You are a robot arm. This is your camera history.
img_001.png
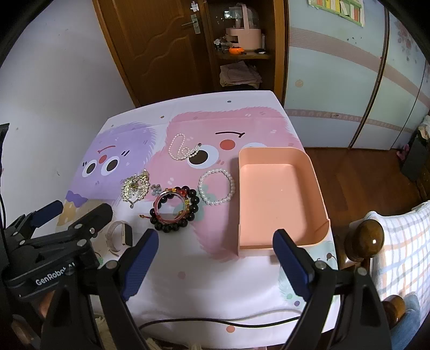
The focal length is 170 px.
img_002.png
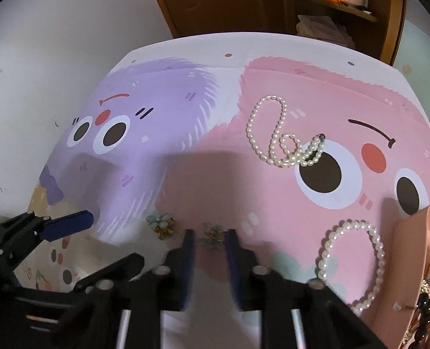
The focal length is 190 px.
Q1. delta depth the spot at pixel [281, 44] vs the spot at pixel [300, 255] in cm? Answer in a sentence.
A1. The camera's distance to the spot at pixel [281, 44] is greater than its distance to the spot at pixel [300, 255] by 13.7 cm.

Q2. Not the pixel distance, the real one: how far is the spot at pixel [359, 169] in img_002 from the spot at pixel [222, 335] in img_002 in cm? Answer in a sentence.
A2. The straight-line distance between the spot at pixel [359, 169] in img_002 and the spot at pixel [222, 335] in img_002 is 18.2 cm.

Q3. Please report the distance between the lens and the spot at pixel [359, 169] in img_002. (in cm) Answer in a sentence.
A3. The distance between the lens and the spot at pixel [359, 169] in img_002 is 13.5 cm.

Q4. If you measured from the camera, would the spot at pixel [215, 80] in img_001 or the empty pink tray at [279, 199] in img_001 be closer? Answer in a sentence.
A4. For the spot at pixel [215, 80] in img_001 versus the empty pink tray at [279, 199] in img_001, closer to the camera is the empty pink tray at [279, 199] in img_001.

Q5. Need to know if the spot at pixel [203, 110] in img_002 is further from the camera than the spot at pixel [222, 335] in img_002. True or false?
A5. True

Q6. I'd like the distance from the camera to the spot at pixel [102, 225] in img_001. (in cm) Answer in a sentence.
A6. Seen from the camera, the spot at pixel [102, 225] in img_001 lies at a depth of 11.2 cm.

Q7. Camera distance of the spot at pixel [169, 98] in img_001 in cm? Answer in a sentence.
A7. Along the camera's viewing axis, the spot at pixel [169, 98] in img_001 is 143.4 cm out.

